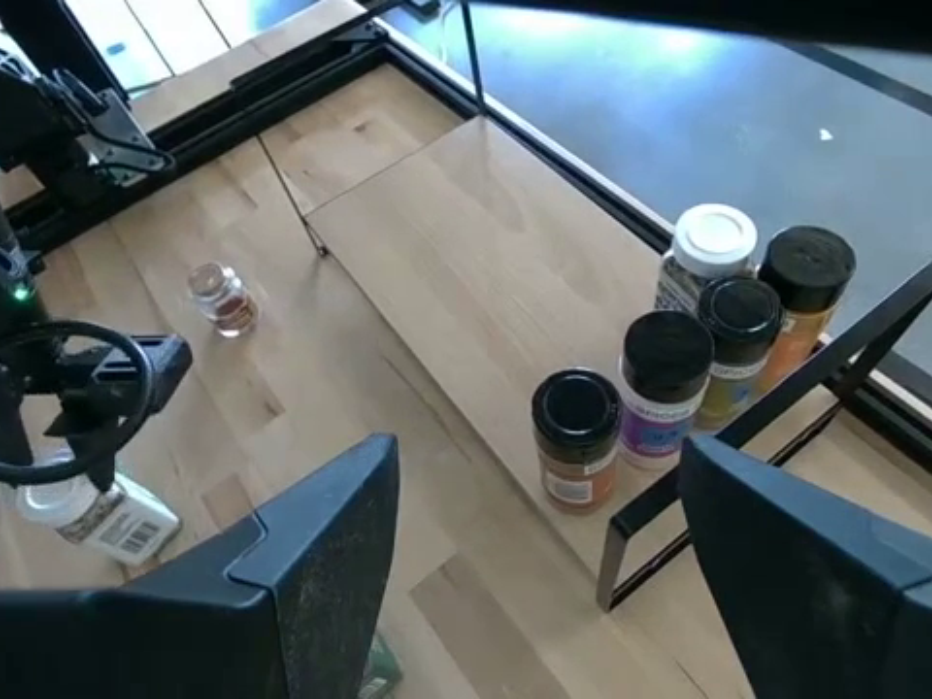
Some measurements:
Input: If this photo were rotated 180 degrees, would the white-lidded jar at x=119, y=523 end up left of centre?
Output: no
Input: Scanning the photo from top to bottom, do you reach the white-lidded jar at x=119, y=523 after the black-lidded jar at x=668, y=342?
Output: yes
Input: The black-lidded jar at x=668, y=342 never gets reached by a sideways scan starting at the image centre if the scan goes which way, left or right?
Output: left
Input: If this photo were rotated a quarter turn counterclockwise, would the white-lidded jar at x=119, y=523 end up above or below the black-lidded jar at x=668, y=342?
Output: below
